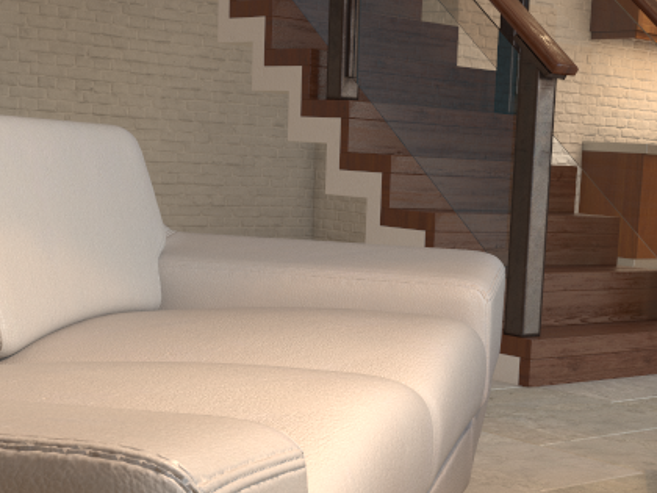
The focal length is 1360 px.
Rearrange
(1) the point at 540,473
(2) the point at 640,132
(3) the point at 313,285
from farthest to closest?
(2) the point at 640,132 → (1) the point at 540,473 → (3) the point at 313,285

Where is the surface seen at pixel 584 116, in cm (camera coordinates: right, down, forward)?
(103, -52, 550)

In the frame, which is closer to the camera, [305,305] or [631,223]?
[305,305]

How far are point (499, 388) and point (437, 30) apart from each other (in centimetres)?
130

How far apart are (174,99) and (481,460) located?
6971 millimetres

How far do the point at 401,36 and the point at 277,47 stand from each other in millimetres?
720

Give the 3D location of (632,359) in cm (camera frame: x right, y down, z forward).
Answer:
(108, 39, 477)

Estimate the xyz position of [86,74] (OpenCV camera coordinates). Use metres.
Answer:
(-1.57, -1.11, 9.54)

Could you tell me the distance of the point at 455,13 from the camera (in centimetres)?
479

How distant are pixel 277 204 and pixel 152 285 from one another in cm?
772

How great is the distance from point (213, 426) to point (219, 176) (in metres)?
9.15

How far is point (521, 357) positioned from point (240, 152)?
19.9ft

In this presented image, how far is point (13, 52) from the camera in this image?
922 centimetres

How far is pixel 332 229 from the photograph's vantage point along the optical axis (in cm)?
1057

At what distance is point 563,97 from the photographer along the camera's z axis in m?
5.59

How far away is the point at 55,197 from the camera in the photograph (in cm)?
251

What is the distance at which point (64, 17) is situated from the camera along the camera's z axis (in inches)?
371

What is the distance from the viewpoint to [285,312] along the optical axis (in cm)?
250

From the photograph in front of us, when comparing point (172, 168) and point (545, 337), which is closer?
point (545, 337)

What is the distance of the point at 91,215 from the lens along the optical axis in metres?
2.64

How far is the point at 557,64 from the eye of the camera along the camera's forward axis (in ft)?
14.3

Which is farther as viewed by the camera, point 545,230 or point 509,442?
point 545,230

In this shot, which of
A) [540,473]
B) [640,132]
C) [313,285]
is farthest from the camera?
[640,132]
